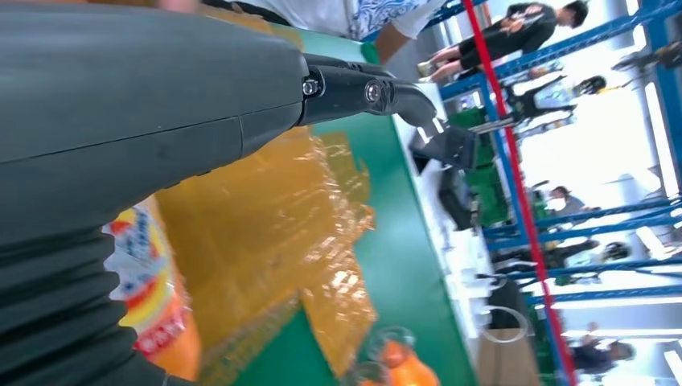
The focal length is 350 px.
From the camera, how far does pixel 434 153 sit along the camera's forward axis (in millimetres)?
851
